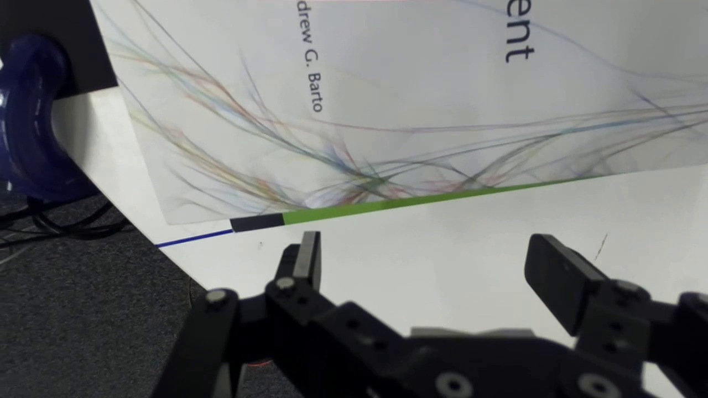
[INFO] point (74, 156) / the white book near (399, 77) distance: 21.7 centimeters
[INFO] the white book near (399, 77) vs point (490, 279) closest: the white book near (399, 77)
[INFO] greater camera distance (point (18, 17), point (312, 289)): point (18, 17)
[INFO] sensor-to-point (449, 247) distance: 26.4 centimeters
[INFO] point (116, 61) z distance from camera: 14.1 centimeters
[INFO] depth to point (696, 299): 10.3 centimeters
